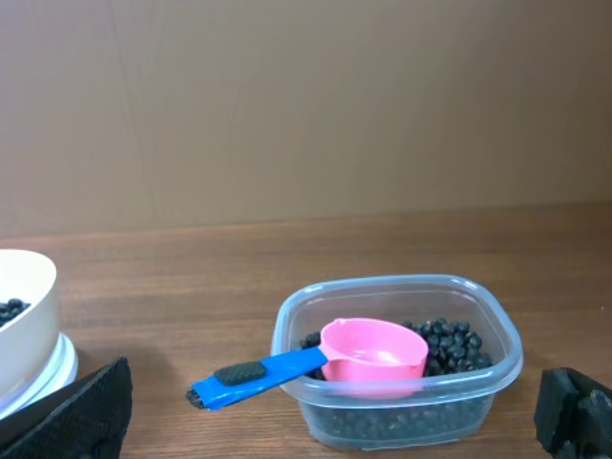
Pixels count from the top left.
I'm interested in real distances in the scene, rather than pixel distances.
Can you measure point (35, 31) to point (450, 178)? ~56.2 centimetres.
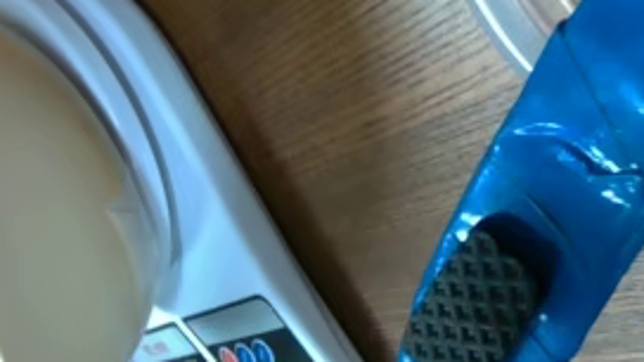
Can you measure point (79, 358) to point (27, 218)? ~4.6 centimetres.
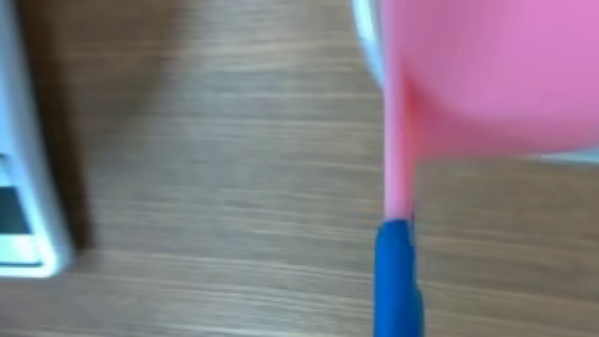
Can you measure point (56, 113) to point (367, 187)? ~15.0 centimetres.
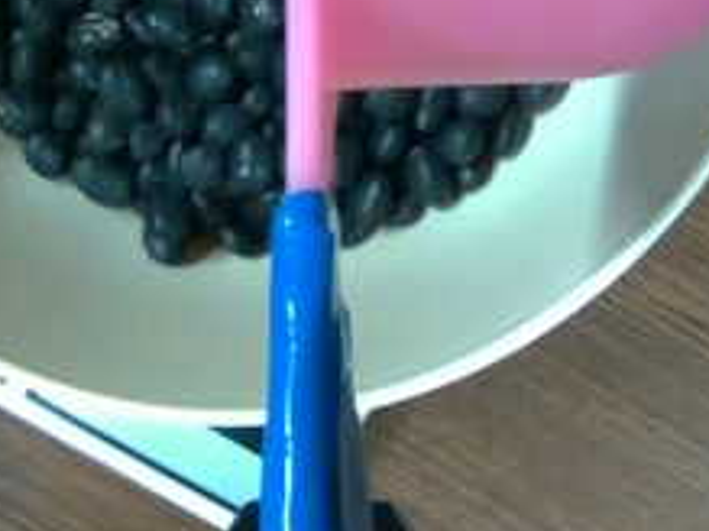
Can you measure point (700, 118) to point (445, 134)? ~5.5 centimetres.
